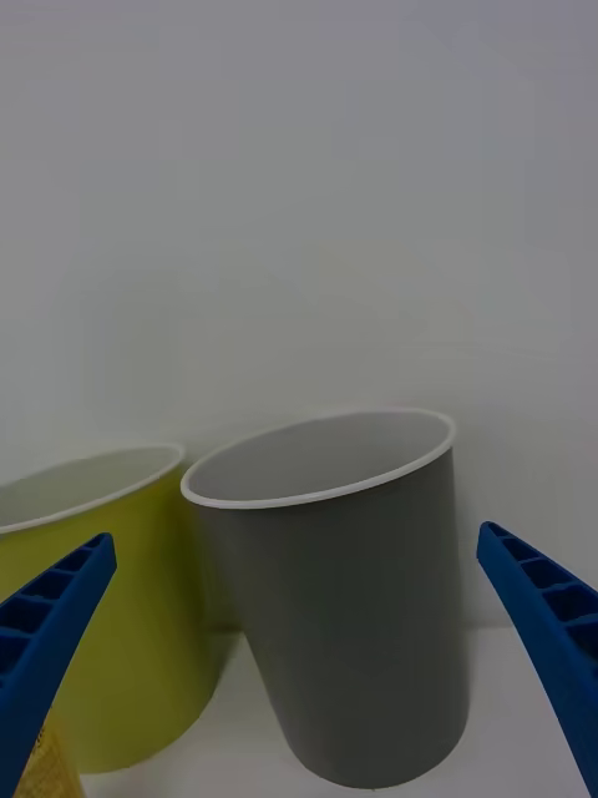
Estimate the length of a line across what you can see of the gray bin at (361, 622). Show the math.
Physical span ~ 16.5 cm
Edges: (235, 607), (462, 594)
Span in pixels = sqrt((462 - 235)**2 + (607 - 594)**2) = 227 px
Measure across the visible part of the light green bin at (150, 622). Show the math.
Physical span ~ 28.4 cm
Edges: (73, 462), (157, 751)
Span in pixels = sqrt((157 - 73)**2 + (751 - 462)**2) = 301 px
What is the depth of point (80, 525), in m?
0.35
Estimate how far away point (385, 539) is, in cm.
29.6
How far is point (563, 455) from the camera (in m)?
0.43
